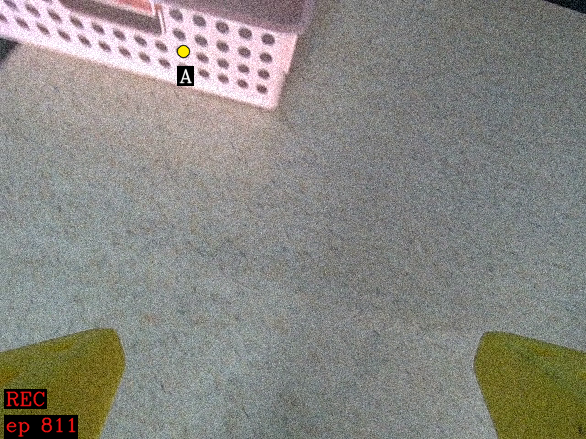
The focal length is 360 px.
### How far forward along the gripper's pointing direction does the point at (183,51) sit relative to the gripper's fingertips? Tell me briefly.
Around 20.6 cm forward.

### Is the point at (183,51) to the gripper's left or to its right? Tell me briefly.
Left, I think.

